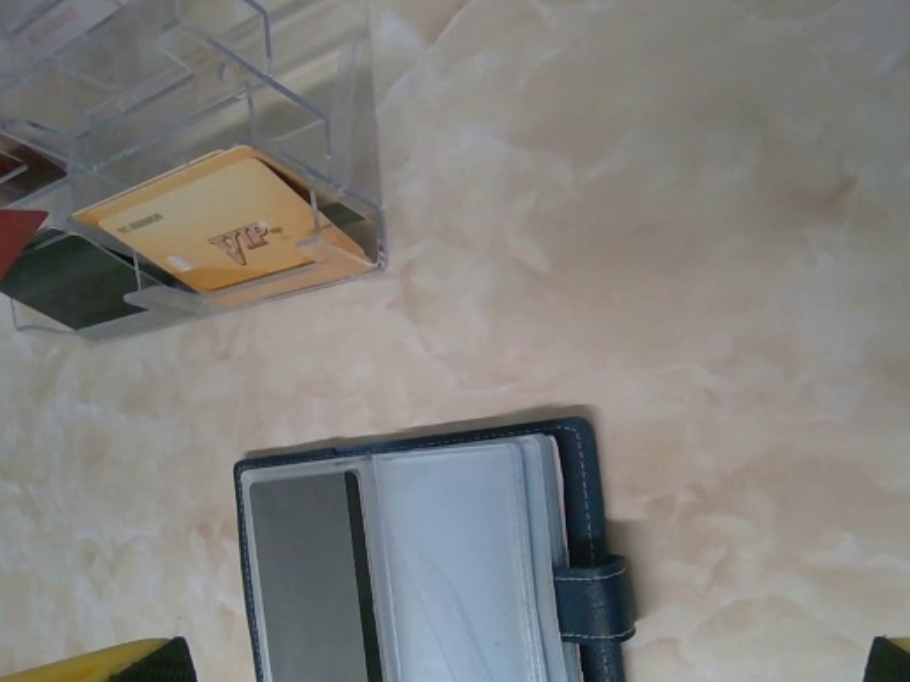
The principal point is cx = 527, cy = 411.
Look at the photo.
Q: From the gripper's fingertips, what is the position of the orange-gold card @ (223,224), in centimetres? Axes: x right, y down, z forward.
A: (-10.1, -9.8, 13.5)
